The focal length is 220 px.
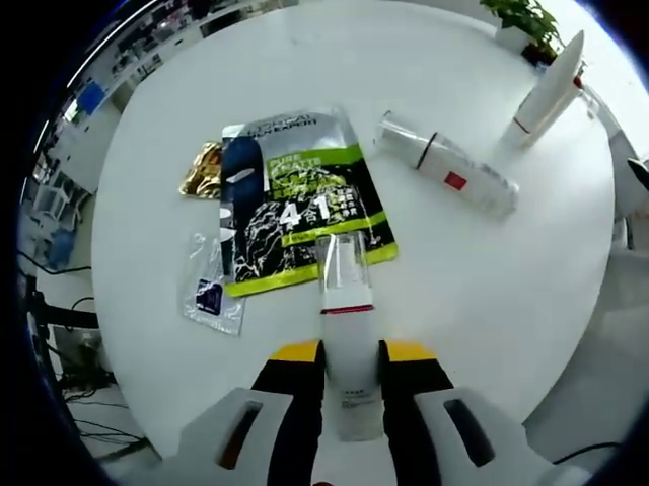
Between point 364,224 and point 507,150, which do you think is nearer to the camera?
point 364,224

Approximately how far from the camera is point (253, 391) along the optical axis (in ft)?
0.192

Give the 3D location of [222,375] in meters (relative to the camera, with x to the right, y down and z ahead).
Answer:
(-0.088, 0.089, 0.115)

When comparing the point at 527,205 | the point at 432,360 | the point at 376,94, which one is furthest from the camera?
the point at 376,94

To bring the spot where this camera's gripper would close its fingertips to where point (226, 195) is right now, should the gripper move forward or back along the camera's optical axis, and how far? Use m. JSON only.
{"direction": "forward", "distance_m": 0.020}

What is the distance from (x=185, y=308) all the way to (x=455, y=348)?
19.9cm

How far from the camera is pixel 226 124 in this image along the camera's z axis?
172 mm

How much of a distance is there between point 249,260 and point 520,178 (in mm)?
260

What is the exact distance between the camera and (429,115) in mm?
174

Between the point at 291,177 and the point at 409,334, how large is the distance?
135mm

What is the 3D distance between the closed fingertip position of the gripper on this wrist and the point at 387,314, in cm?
3.1

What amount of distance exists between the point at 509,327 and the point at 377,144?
18.3 centimetres

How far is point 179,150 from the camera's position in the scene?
166 mm

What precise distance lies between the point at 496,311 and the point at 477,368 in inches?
1.76

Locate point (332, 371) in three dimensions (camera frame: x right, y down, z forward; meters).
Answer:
(-0.007, 0.062, 0.097)

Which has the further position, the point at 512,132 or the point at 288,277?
the point at 512,132

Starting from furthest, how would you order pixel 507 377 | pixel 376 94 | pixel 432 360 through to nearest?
1. pixel 376 94
2. pixel 507 377
3. pixel 432 360

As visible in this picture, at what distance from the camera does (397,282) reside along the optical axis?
0.133m

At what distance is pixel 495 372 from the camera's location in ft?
0.377

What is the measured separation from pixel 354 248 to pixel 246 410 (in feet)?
0.305

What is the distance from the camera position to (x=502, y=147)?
0.555 ft

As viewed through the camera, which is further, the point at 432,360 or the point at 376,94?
the point at 376,94

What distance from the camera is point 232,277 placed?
130mm

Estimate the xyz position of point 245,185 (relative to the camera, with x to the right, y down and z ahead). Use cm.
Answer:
(-7.6, -4.8, 14.6)

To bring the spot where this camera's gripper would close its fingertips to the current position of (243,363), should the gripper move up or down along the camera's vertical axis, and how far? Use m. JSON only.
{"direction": "down", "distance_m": 0.027}

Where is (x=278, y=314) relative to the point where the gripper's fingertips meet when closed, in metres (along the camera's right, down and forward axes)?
(-0.040, -0.009, 0.003)

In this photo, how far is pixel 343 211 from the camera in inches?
5.63
